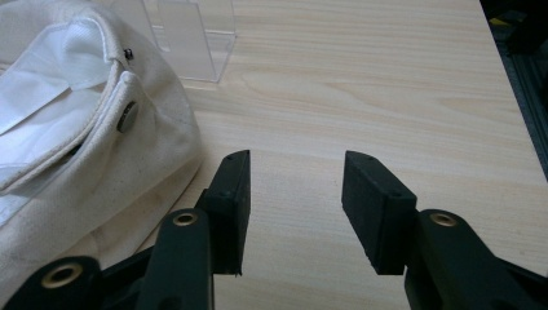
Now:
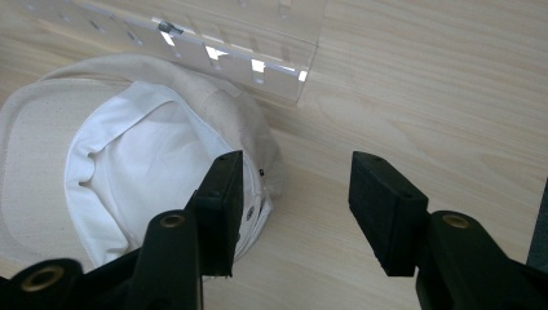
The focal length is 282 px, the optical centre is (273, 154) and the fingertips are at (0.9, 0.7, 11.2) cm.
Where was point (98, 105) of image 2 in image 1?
out of view
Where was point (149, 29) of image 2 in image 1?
out of view
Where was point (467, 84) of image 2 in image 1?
[396, 45]
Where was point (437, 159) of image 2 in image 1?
[392, 110]
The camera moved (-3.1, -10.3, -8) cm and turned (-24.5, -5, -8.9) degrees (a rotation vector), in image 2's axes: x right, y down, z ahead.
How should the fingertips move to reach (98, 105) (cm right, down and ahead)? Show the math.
Same point in image 1: out of view, so can't triangulate
Depth ≈ 25.2 cm
Right of the camera ≈ -15.8 cm
Down from the camera ≈ -4.5 cm
From the fingertips = (right, down, depth) - fingertips = (-15.8, -4.5, 25.2) - (0.9, 0.7, 11.2) = (-16.7, -5.2, 14.0) cm
Between the fingers? no
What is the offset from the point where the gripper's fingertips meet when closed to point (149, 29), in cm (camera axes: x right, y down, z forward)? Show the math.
Same point in image 1: out of view, so can't triangulate
Depth ≈ 21.0 cm
Right of the camera ≈ -9.3 cm
Down from the camera ≈ -9.5 cm
From the fingertips = (right, down, depth) - fingertips = (-9.3, -9.5, 21.0) - (0.9, 0.7, 11.2) = (-10.2, -10.2, 9.8) cm
Between the fingers? no
